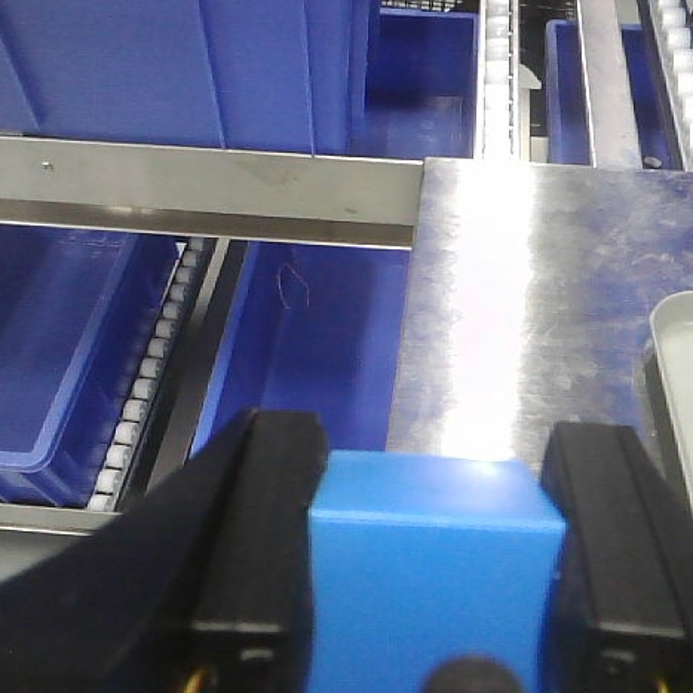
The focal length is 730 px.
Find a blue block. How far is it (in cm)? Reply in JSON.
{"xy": [435, 551], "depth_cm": 9.1}
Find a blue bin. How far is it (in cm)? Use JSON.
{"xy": [58, 306], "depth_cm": 117.7}
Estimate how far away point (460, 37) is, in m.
1.363
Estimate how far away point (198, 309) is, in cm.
119.8
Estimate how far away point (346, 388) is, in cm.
107.1
